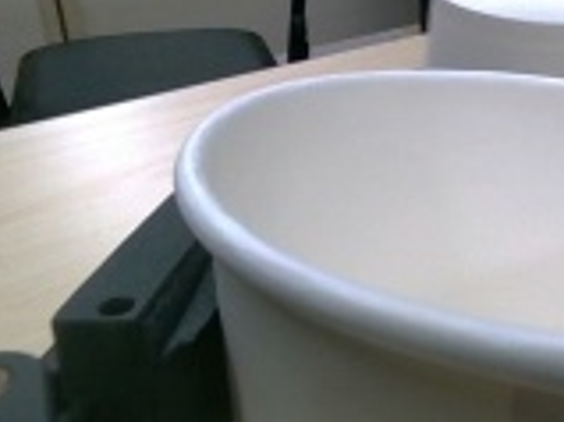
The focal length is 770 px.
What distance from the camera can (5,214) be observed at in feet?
1.34

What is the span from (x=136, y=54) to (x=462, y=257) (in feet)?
4.12

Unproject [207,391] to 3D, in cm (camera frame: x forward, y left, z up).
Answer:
(8.0, 0.7, -1.8)

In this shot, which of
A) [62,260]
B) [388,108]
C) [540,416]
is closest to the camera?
[540,416]

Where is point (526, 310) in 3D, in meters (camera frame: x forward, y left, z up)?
(0.105, -0.034, -0.014)

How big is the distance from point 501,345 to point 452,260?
0.197 feet

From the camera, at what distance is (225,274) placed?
6.5 centimetres

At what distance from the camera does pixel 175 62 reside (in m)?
1.28

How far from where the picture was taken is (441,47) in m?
0.16

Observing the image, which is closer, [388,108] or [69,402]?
[69,402]

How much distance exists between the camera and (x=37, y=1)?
152.6 centimetres

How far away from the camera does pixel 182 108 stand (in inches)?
20.21

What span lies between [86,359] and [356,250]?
3.7 centimetres

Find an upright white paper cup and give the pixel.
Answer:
(551, 328)

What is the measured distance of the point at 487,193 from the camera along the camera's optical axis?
105 mm

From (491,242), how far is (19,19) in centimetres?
155.0

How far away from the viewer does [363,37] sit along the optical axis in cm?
186.4

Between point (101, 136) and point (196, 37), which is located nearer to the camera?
point (101, 136)
